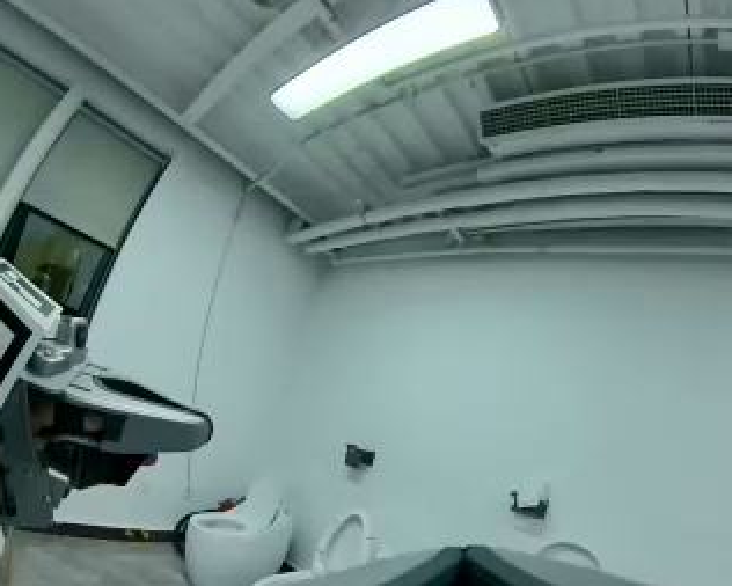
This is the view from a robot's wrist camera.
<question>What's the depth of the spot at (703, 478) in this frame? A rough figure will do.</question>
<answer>0.9 metres</answer>
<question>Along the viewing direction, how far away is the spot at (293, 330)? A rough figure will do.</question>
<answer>3.2 metres</answer>
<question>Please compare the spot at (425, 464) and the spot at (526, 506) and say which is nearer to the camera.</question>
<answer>the spot at (526, 506)</answer>
